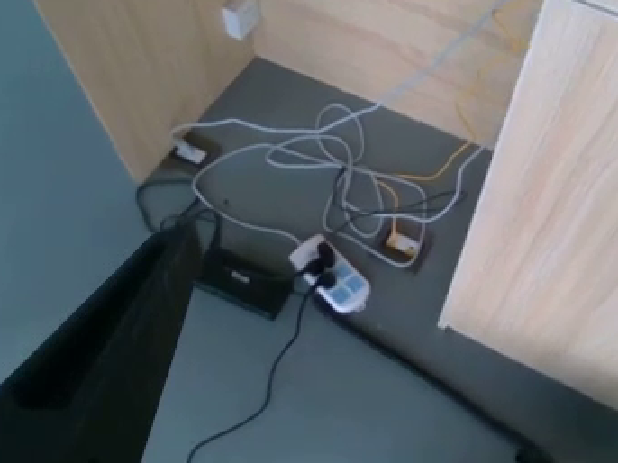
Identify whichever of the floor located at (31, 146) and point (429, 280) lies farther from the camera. The floor located at (31, 146)
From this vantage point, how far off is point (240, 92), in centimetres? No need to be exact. Around 142 centimetres
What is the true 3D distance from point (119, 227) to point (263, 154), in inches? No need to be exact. Around 13 inches
